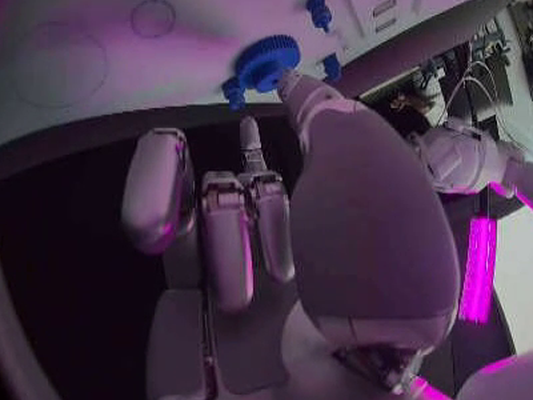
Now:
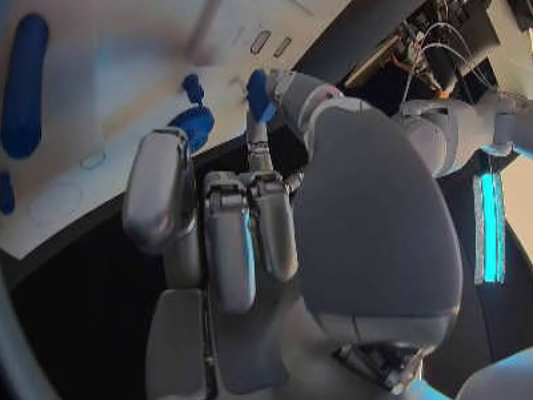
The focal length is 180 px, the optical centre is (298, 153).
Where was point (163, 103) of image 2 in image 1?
[284, 3]
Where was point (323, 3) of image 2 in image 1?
[425, 5]
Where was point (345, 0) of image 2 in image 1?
[433, 12]
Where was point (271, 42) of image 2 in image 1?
[385, 13]
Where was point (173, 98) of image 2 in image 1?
[294, 6]
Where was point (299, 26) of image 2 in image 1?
[402, 13]
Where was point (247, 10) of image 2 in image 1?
out of view
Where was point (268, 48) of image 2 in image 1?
[378, 18]
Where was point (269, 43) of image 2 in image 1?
[383, 14]
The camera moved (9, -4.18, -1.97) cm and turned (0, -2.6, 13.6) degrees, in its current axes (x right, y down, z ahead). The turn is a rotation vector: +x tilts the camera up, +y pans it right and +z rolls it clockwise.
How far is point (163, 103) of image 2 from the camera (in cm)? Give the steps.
Same point in image 1: (284, 3)
Lens distortion: too large to triangulate
Depth ≈ 12.4 cm
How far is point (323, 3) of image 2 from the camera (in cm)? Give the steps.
Same point in image 1: (425, 5)
Lens distortion: too large to triangulate
Depth ≈ 16.1 cm
